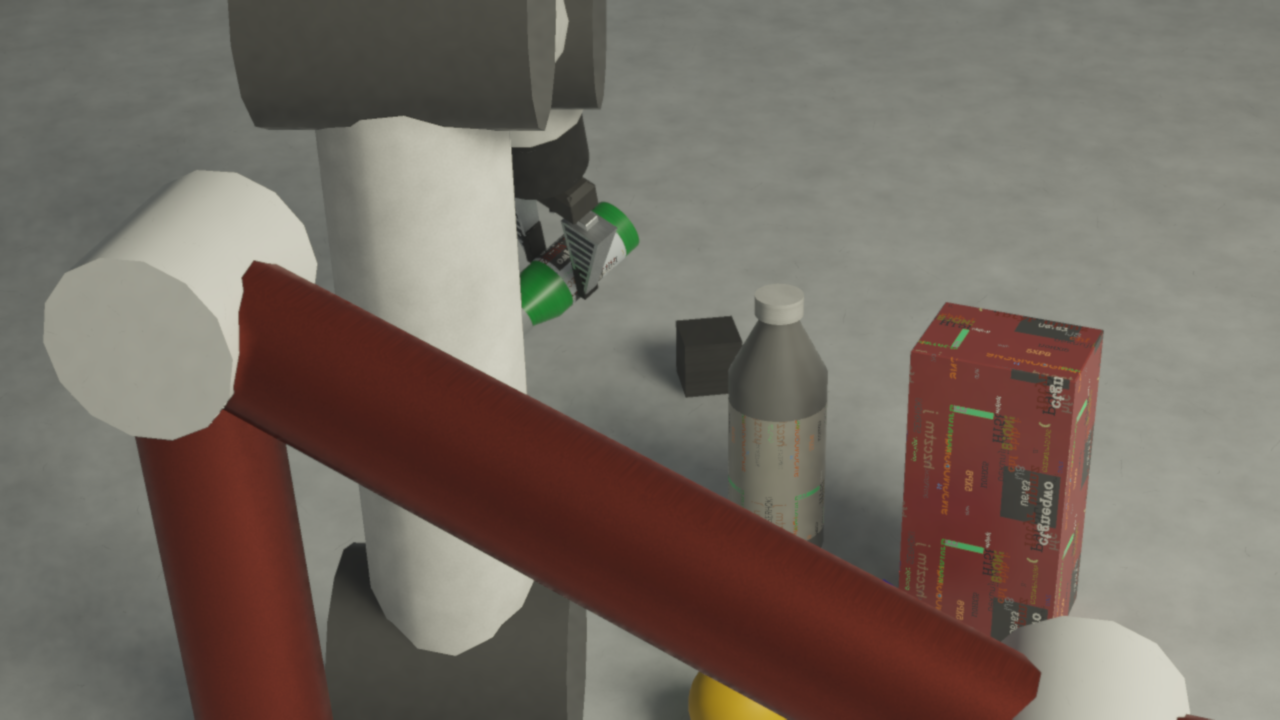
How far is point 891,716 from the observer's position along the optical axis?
0.509m

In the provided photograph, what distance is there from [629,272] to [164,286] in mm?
1108

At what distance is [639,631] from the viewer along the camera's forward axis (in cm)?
53.6

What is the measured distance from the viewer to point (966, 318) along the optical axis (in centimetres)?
115.7

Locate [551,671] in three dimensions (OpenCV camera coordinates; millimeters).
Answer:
(-42, 147, 940)

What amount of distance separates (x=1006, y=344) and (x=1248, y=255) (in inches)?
24.06

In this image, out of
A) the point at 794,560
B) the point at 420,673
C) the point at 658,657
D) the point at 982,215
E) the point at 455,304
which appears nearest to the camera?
the point at 794,560

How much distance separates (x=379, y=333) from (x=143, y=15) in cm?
181.3

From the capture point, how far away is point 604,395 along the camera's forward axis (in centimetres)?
146.8

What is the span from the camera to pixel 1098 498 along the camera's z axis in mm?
1331

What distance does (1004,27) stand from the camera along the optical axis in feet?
7.117

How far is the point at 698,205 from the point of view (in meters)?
1.767

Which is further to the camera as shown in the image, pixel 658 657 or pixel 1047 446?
pixel 658 657

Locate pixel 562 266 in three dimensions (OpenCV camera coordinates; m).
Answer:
(-0.056, -0.068, 1.444)

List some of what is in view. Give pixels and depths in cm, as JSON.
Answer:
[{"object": "box", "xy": [998, 466], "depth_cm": 113.3}]

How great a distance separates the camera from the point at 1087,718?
0.494m

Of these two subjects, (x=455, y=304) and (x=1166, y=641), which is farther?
(x=1166, y=641)

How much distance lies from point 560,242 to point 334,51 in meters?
0.694
